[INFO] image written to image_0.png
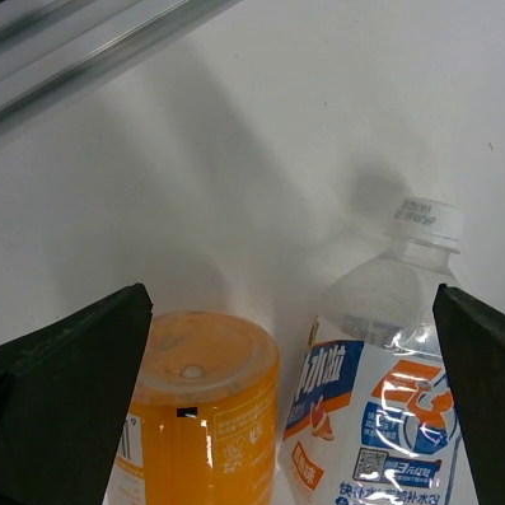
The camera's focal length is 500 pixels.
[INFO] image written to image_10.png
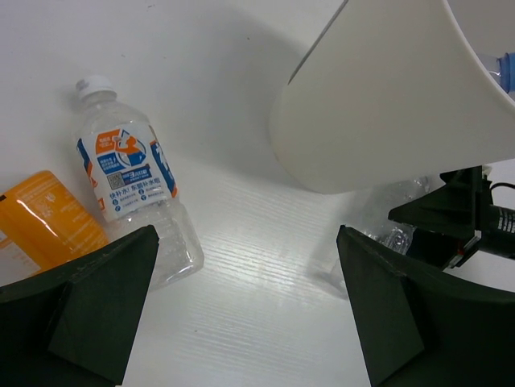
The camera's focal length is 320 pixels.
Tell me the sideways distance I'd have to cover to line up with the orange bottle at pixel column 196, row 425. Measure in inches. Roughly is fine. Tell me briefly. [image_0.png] 1 in left, approximately.
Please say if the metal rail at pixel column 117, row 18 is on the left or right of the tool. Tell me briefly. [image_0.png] Should be left.
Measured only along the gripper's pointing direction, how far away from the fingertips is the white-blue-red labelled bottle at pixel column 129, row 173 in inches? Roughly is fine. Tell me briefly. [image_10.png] 4 in or so.
